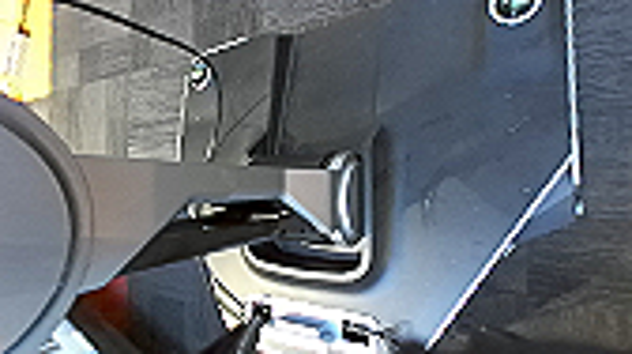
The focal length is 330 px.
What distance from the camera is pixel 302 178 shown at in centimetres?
35.0

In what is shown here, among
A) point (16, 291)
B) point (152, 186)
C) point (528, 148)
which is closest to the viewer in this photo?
point (16, 291)

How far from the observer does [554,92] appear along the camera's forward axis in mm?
376

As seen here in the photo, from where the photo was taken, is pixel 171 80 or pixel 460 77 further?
pixel 171 80

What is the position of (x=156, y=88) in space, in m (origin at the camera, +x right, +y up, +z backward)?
(-0.533, 0.324, -1.157)

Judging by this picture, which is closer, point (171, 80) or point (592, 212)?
point (592, 212)

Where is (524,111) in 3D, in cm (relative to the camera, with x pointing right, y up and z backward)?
(25.9, 8.2, -38.9)

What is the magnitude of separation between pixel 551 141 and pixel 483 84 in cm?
10.3

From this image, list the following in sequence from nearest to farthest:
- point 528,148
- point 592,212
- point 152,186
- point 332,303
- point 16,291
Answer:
point 16,291 → point 152,186 → point 528,148 → point 332,303 → point 592,212

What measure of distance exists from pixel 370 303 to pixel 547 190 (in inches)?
10.05

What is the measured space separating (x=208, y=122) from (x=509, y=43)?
0.513 meters

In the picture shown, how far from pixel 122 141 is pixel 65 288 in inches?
50.01

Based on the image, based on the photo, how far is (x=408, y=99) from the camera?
1.510ft

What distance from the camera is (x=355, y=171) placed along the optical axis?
1.384 ft

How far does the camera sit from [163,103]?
1137mm

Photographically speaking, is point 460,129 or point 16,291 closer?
point 16,291

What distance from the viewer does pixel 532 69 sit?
39.0 cm

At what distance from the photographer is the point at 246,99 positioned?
610 millimetres

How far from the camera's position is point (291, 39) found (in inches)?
24.31

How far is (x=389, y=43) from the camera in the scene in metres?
0.486

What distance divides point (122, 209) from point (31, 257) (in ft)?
0.180

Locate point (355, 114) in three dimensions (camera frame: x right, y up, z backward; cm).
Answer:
(7.8, 10.5, -52.7)

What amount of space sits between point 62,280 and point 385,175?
15.14 inches
